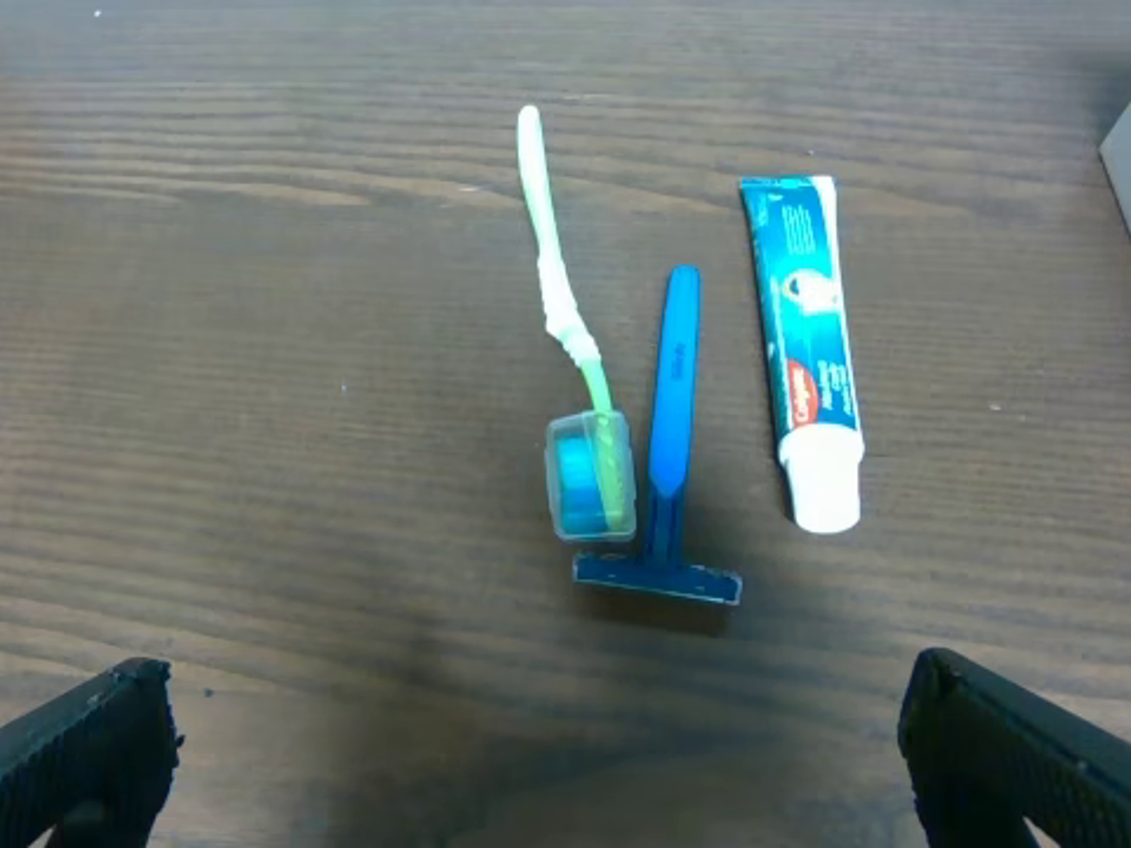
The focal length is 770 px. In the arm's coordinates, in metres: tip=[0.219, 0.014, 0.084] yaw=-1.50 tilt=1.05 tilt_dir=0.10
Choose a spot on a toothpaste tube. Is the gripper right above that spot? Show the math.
Toothpaste tube: at (790, 201)
Spot straight below the gripper: (531, 808)
Gap right in the picture ≈ 0.087 m
Gap up in the picture ≈ 0.180 m
Picture right, in the arm's axes = (cos(yaw), sin(yaw)) = (cos(-1.50), sin(-1.50)) = (0.071, -0.997)
Picture up, in the arm's axes = (-sin(yaw), cos(yaw)) = (0.997, 0.071)
Move = gap right × picture right + gap up × picture up = 0.087 × (0.071, -0.997) + 0.180 × (0.997, 0.071) = (0.186, -0.074) m
New position = tip + move = (0.219, 0.014) + (0.186, -0.074) = (0.405, -0.060) m
Distance to move = √(0.186² + (-0.074)²) = 0.200 m
Lined up (within 0.02 m)? 0.200 ≥ 0.02, so no
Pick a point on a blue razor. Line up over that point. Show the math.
Blue razor: at (660, 575)
Spot straight below the gripper: (531, 808)
Gap right in the picture ≈ 0.033 m
Gap up in the picture ≈ 0.052 m
Picture right, in the arm's axes = (cos(yaw), sin(yaw)) = (cos(-1.50), sin(-1.50)) = (0.071, -0.997)
Picture up, in the arm's axes = (-sin(yaw), cos(yaw)) = (0.997, 0.071)
Move = gap right × picture right + gap up × picture up = 0.033 × (0.071, -0.997) + 0.052 × (0.997, 0.071) = (0.054, -0.029) m
New position = tip + move = (0.219, 0.014) + (0.054, -0.029) = (0.273, -0.015) m
Distance to move = √(0.054² + (-0.029)²) = 0.061 m
Lined up to begin with (within 0.02 m)? 0.061 ≥ 0.02, so no
